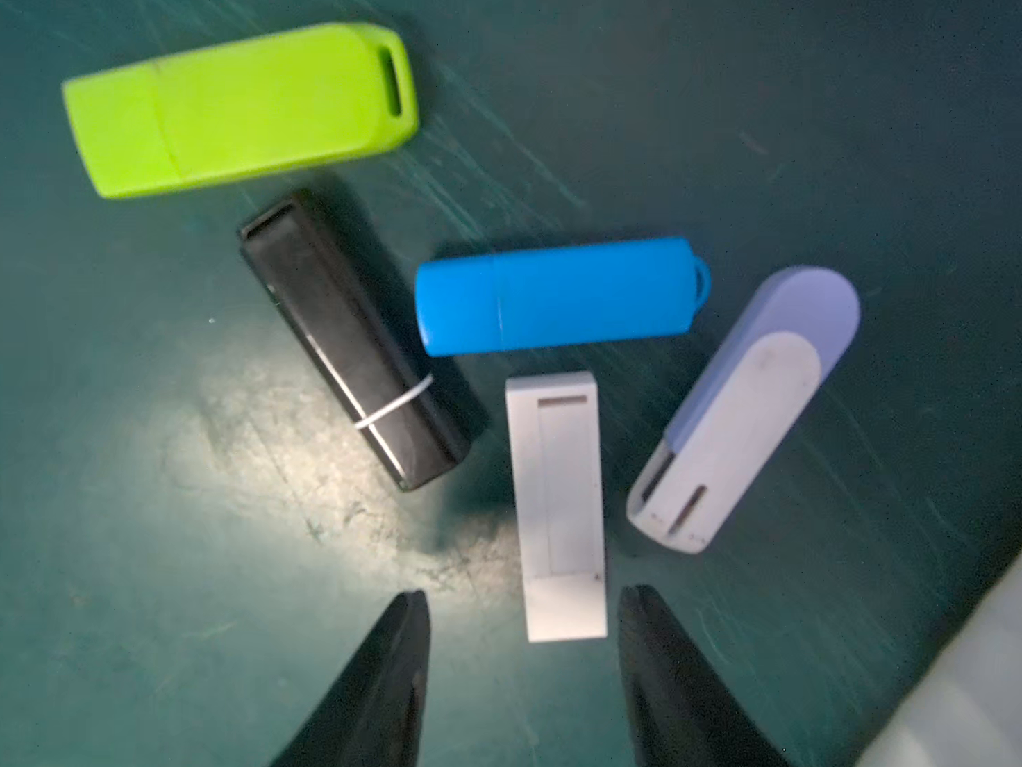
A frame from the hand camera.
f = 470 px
the white usb flash drive at (548, 402) span:
5.5 centimetres
the white usb flash drive at (548, 402)_width:
1.8 centimetres
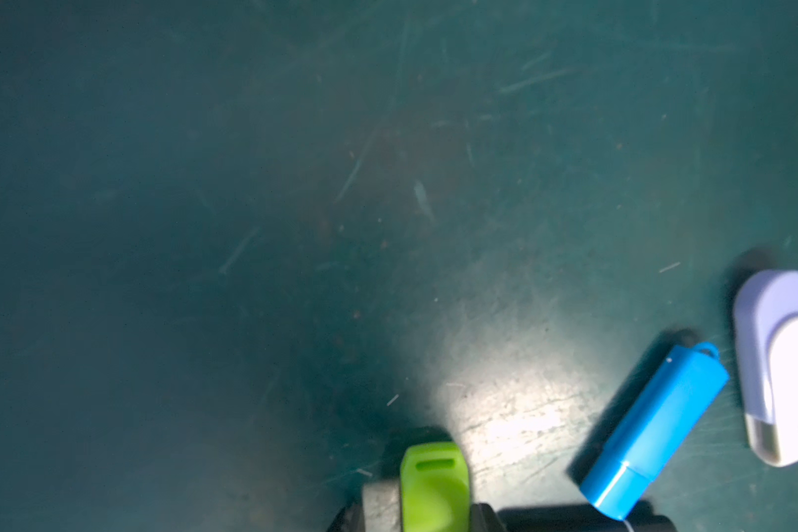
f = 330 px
the blue flash drive at (688, 379) span:
5.6 centimetres
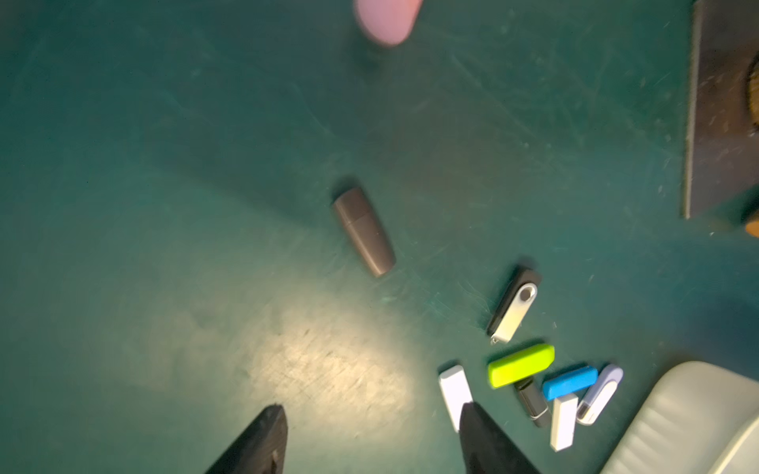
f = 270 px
the dark grey flash drive at (352, 206) span:
5.3 centimetres
